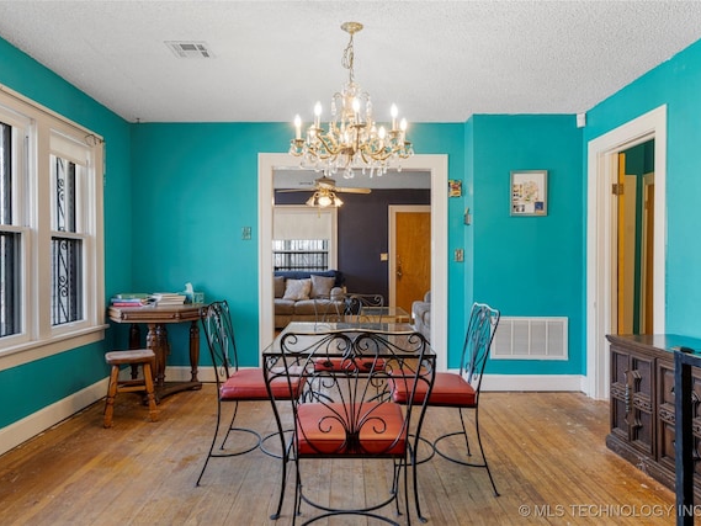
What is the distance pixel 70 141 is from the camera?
377 cm

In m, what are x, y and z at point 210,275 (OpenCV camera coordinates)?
(-1.33, 0.12, 4.77)

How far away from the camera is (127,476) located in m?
2.69

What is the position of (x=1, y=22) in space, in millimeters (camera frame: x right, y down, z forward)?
(-1906, -1314, 2750)

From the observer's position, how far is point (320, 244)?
936 cm

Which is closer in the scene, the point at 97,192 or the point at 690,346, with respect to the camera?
the point at 690,346

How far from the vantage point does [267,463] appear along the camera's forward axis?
9.39 ft

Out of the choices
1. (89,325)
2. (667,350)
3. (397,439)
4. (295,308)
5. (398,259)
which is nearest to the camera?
(397,439)

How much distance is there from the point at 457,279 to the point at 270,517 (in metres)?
3.01

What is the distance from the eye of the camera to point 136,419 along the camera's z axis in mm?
3641

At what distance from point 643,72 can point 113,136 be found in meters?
4.20

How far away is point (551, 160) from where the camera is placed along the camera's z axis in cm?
448

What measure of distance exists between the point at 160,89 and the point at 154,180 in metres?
1.14

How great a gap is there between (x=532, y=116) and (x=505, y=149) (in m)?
0.38

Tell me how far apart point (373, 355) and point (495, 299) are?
7.91 feet

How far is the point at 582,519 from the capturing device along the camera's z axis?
89.0 inches

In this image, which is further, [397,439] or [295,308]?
[295,308]

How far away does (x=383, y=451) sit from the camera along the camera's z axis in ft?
6.74

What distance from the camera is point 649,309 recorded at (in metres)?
4.56

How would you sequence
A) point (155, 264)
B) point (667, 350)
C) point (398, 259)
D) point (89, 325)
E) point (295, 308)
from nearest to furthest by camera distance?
point (667, 350), point (89, 325), point (155, 264), point (295, 308), point (398, 259)

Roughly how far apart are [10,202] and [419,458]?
2987 mm

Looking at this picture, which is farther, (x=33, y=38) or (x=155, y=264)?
(x=155, y=264)

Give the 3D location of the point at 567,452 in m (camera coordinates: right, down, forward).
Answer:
(1.32, 1.15, 3.05)
